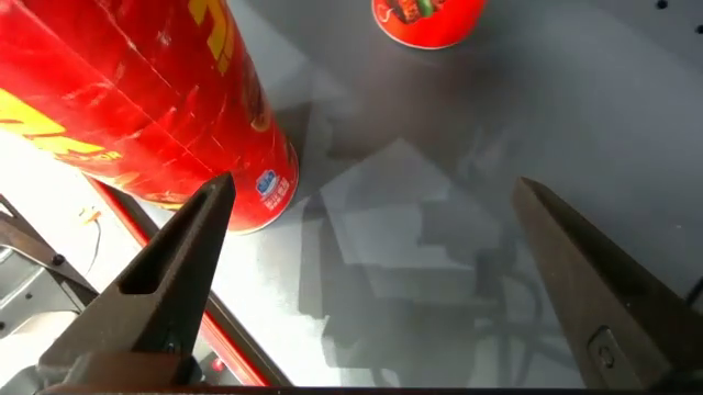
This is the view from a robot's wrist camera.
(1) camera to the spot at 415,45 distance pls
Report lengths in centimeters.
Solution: Approximately 22.8 cm
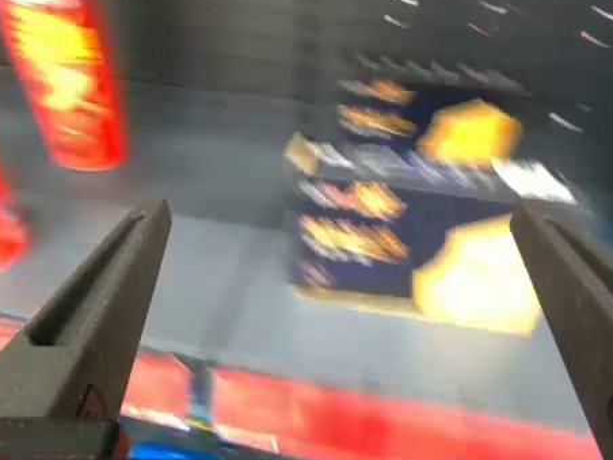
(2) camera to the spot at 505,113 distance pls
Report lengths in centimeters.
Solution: Approximately 41.9 cm
